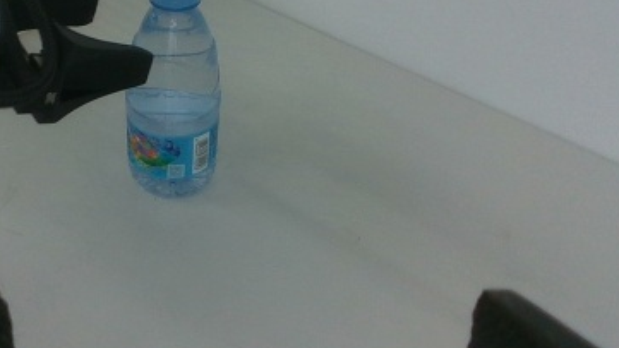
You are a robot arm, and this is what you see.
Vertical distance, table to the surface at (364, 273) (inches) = 0.0
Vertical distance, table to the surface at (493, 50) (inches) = 1.9
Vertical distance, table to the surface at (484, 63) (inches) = 1.3
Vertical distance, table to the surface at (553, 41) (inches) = 2.9
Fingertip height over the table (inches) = 11.6
